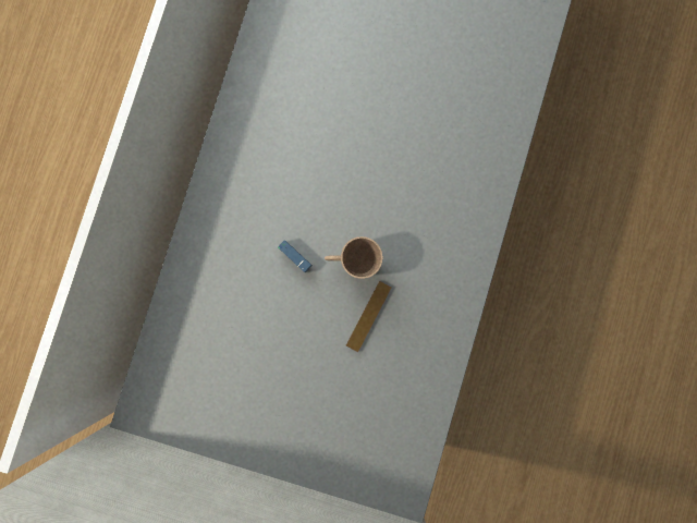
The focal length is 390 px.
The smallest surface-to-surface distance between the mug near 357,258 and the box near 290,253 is 3.8 centimetres.
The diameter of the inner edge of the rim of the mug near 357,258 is 8.8 centimetres.
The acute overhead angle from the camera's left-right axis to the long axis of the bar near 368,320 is 62°.
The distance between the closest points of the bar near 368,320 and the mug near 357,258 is 3.1 centimetres.
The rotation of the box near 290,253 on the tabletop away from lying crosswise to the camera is 43°.
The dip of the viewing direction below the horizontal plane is 87°.
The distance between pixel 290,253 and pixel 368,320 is 25.6 centimetres.
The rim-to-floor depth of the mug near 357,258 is 9.6 centimetres.
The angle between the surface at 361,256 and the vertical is 90°.
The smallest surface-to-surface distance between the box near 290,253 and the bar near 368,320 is 16.7 centimetres.
